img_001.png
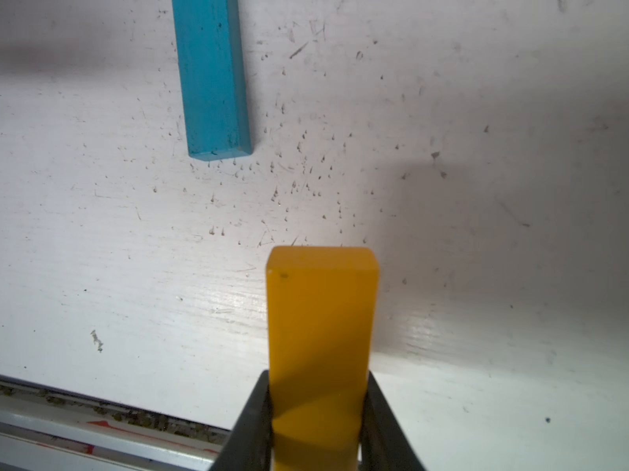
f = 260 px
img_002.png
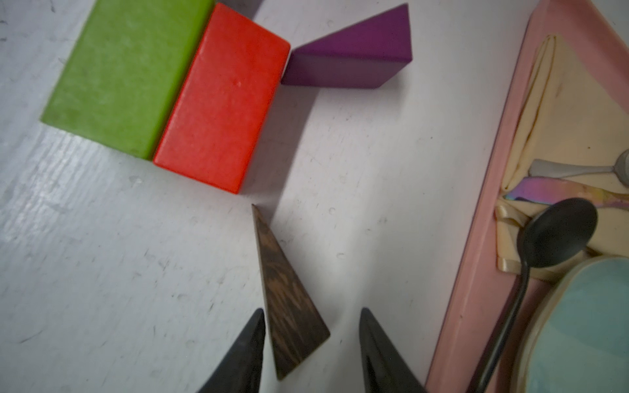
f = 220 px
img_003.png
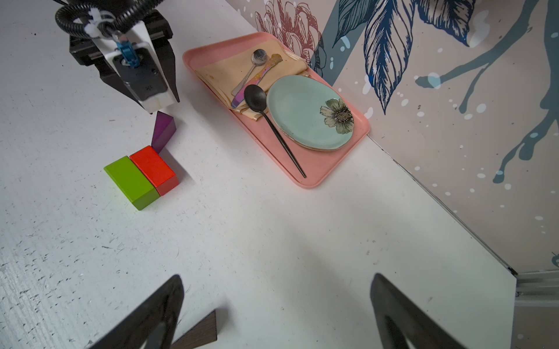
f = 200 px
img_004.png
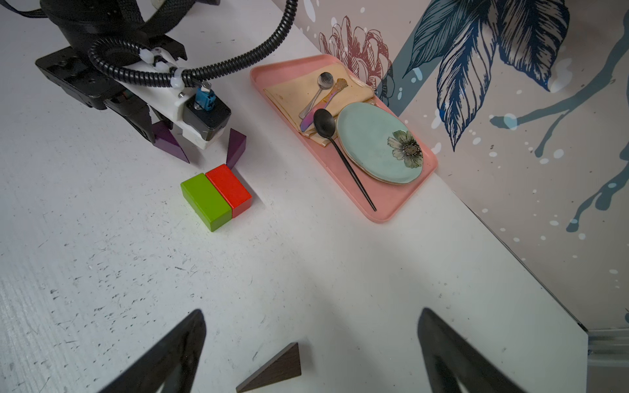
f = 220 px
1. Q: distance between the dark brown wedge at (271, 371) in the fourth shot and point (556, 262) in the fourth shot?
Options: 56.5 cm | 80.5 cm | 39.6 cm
56.5 cm
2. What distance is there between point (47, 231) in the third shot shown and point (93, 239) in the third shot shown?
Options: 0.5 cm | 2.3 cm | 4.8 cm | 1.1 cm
4.8 cm
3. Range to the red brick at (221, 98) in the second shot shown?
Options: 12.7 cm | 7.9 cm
7.9 cm
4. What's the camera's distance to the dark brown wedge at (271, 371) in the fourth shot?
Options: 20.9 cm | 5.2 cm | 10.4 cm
20.9 cm
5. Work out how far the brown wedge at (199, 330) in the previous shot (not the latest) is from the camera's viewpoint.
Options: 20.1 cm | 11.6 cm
20.1 cm
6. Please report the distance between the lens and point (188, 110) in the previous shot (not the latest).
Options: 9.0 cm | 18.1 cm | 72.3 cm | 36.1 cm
36.1 cm
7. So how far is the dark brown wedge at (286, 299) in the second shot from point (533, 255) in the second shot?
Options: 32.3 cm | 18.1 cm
18.1 cm
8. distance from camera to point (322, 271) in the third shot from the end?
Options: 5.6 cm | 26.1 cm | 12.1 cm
12.1 cm
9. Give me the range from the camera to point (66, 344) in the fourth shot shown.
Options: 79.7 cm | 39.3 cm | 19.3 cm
19.3 cm
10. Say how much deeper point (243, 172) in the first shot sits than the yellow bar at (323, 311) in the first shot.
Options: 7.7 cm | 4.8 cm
7.7 cm
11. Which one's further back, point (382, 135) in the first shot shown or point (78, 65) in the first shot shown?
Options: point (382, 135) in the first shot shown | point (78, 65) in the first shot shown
point (78, 65) in the first shot shown
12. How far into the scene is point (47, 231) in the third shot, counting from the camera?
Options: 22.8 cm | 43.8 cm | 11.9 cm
22.8 cm
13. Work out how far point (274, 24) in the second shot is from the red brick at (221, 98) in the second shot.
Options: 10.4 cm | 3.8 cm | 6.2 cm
6.2 cm
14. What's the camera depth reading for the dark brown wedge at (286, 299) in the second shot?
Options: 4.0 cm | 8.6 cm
8.6 cm
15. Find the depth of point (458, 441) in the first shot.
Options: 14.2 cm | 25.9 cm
14.2 cm
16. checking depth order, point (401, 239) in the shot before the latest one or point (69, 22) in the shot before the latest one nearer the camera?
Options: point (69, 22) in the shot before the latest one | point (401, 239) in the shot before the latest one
point (69, 22) in the shot before the latest one
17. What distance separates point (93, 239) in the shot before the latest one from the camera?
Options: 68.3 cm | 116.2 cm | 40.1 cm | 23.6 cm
23.6 cm
